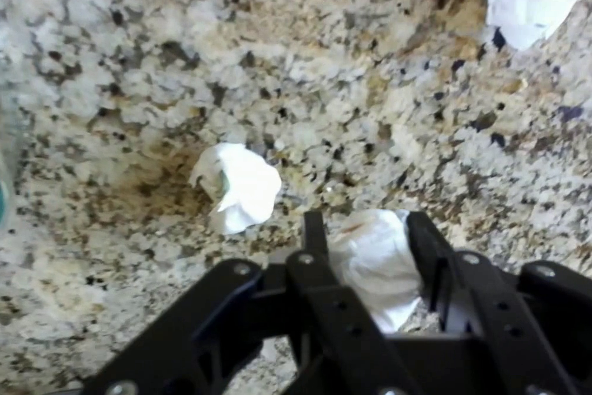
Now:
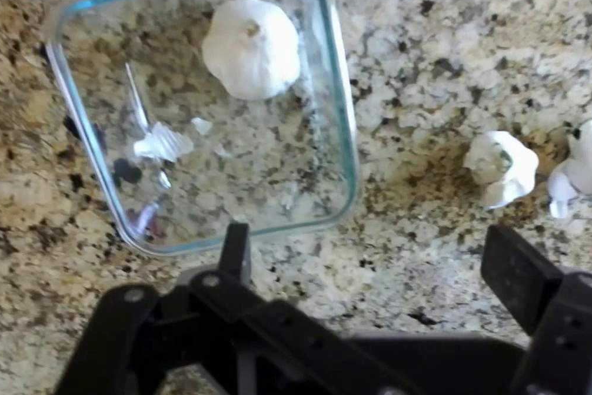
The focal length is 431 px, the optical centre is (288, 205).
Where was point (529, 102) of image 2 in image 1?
[282, 111]
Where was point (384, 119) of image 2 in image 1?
[102, 109]
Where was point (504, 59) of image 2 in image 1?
[250, 55]
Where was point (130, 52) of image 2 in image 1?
out of view
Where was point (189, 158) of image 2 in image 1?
out of view
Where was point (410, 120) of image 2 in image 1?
[136, 115]
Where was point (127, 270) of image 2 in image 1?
out of view
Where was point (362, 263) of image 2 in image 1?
[89, 280]
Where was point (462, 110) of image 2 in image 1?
[201, 110]
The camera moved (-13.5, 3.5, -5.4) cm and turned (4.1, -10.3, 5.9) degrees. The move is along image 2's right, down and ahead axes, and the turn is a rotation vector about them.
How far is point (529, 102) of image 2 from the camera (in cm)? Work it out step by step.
Match in image 1: (282, 111)
Lens distortion: small
With the camera's turn undone = (282, 111) rotated by (-4.1, 10.3, -5.9) degrees = (351, 139)
Disparity in x = 351 - 529 = -178 px
Pixels from centre = 351 - 288 = 63 px
Depth = (focal length × move right - pixels from centre × move ahead) / disparity = (431 × (-13.5) - 63 × (-5.4)) / (-178) = (-5818.5 - (-340.2)) / (-178) = -5478.3 / (-178) = 30.8 cm
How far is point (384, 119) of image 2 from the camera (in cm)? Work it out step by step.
Match in image 1: (102, 109)
Lens distortion: small
With the camera's turn undone = (102, 109) rotated by (-4.1, 10.3, -5.9) degrees = (183, 160)
Disparity in x = 183 - 384 = -201 px
Pixels from centre = 183 - 288 = -105 px
Depth = (focal length × move right - pixels from centre × move ahead) / disparity = (431 × (-13.5) - (-105) × (-5.4)) / (-201) = (-5818.5 - 567) / (-201) = -6385.5 / (-201) = 31.8 cm
